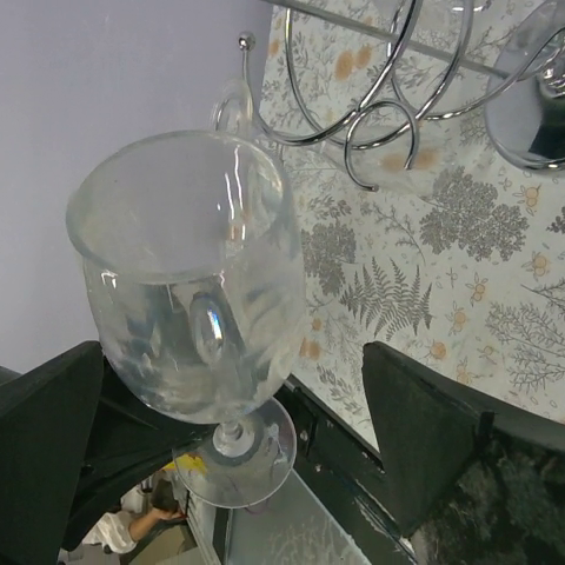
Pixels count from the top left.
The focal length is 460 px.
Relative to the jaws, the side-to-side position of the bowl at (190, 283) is 10 millimeters to the left.
